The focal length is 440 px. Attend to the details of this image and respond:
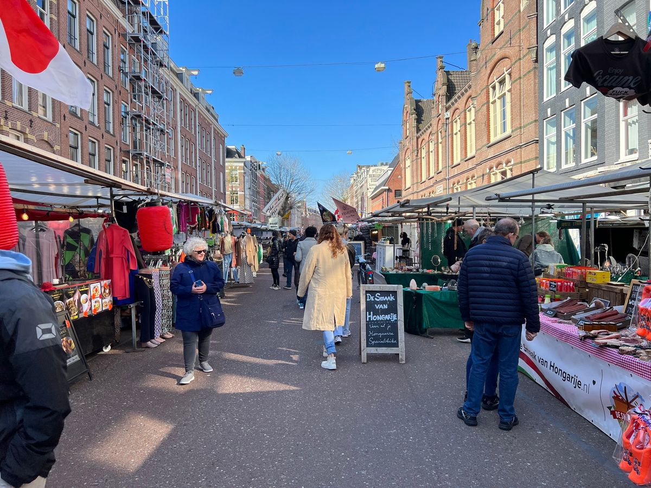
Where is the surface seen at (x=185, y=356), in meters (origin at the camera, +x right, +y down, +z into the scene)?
(-1.68, 1.35, 5.26)

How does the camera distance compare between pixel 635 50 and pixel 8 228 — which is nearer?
pixel 8 228

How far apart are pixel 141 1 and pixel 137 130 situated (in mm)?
7397

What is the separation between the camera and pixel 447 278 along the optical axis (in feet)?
30.1

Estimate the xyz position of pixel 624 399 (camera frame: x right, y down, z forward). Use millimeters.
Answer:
(2392, 1247, 3494)

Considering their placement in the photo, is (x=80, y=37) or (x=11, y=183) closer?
(x=11, y=183)

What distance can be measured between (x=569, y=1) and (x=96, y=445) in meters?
20.1

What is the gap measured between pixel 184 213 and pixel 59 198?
2514mm

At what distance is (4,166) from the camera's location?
4672mm

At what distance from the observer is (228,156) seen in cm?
6731

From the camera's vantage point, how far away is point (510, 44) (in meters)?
21.0

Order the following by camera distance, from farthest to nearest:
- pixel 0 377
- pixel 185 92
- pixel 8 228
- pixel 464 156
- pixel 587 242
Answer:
pixel 185 92 → pixel 464 156 → pixel 587 242 → pixel 8 228 → pixel 0 377

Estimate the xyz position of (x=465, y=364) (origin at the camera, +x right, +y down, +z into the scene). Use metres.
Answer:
(1.87, 1.62, 5.86)

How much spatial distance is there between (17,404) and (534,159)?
20.8m

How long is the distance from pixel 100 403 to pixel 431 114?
43.7 metres

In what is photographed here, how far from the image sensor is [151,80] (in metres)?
29.3

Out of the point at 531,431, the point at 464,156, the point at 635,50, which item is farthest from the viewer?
the point at 464,156

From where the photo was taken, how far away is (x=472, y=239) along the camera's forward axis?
658cm

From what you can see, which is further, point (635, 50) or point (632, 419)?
point (635, 50)

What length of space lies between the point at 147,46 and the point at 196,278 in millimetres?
27658

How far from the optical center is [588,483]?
9.96 feet

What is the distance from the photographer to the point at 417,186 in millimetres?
42062

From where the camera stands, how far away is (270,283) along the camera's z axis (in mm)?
15891
